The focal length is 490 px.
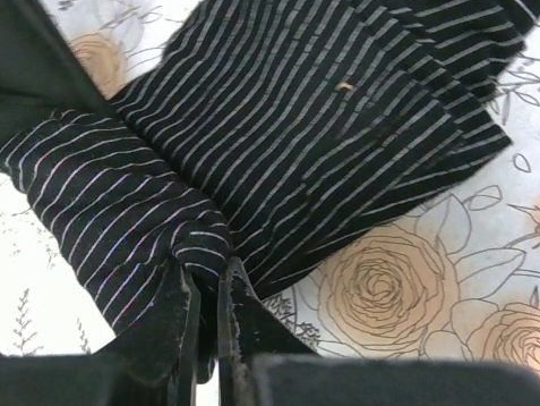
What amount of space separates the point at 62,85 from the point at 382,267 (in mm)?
116

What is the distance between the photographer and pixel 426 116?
0.509 ft

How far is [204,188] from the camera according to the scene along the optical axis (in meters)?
0.165

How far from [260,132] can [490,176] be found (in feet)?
0.236

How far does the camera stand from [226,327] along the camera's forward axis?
92 mm

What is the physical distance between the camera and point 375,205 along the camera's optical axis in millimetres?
156

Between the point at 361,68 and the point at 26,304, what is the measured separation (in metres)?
0.156

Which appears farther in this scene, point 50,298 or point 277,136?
point 50,298

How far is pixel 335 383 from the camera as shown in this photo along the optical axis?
34 millimetres

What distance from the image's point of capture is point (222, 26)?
7.18 inches

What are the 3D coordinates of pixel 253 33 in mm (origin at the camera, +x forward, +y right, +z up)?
(178, -7, 61)

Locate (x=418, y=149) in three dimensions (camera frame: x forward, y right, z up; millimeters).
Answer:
(154, 44, 16)

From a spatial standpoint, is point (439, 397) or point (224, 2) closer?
point (439, 397)

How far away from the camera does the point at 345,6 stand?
168 mm

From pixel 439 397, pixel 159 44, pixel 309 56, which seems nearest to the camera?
pixel 439 397

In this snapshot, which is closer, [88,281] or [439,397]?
[439,397]

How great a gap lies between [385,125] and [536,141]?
0.140 feet

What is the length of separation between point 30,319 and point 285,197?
0.381ft

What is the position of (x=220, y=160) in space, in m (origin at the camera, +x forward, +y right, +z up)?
(0.167, -0.017, 0.014)

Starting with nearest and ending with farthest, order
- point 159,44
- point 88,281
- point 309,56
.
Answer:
1. point 88,281
2. point 309,56
3. point 159,44

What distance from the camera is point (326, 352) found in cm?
15.7

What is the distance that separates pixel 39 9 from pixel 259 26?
0.075 meters

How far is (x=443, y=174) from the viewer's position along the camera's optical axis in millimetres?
154
